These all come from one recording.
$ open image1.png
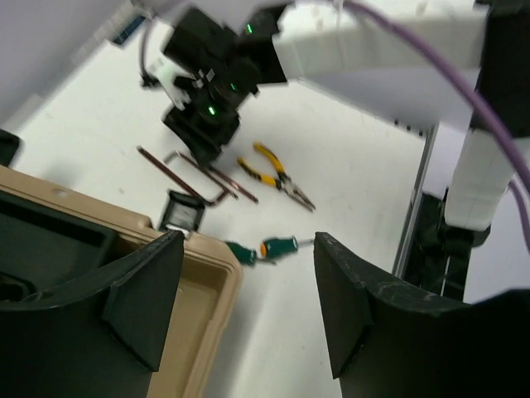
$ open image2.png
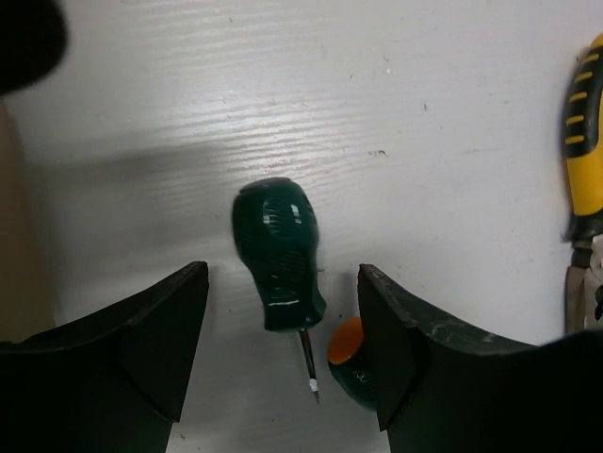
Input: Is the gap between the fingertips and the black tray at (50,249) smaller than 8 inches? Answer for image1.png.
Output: nope
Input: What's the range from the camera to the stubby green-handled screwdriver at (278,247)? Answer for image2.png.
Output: It's about 5.4 inches away.
